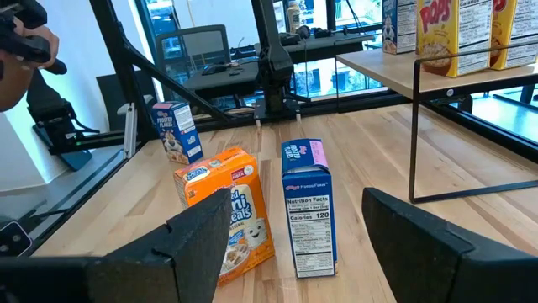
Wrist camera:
1. If only the right half of the picture were kept, would the part of the cereal box @ x=455, y=21 be cropped out?
no
2. To get rid of the part of the cereal box @ x=455, y=21 with a single half-width crop, which side should I cut away, right or left?
right
